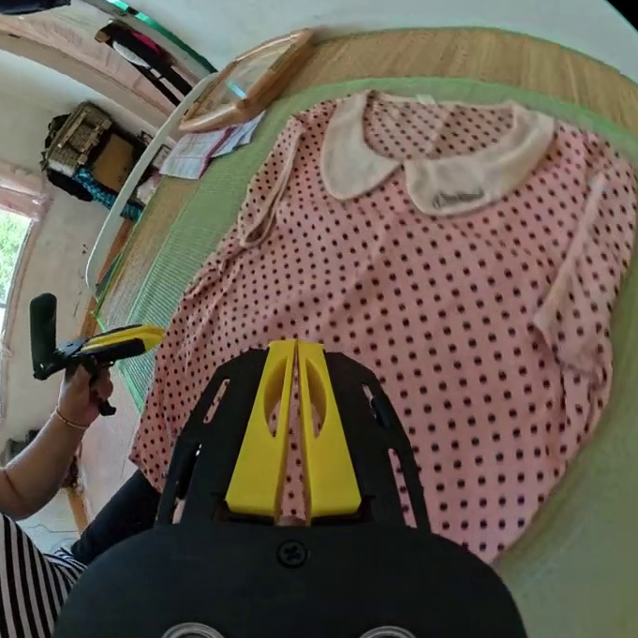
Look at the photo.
Locate any pink polka dot short sleeve with one point.
=> (420, 305)
Depth reading at pixel (117, 181)? No need to be exact.
=> 177cm
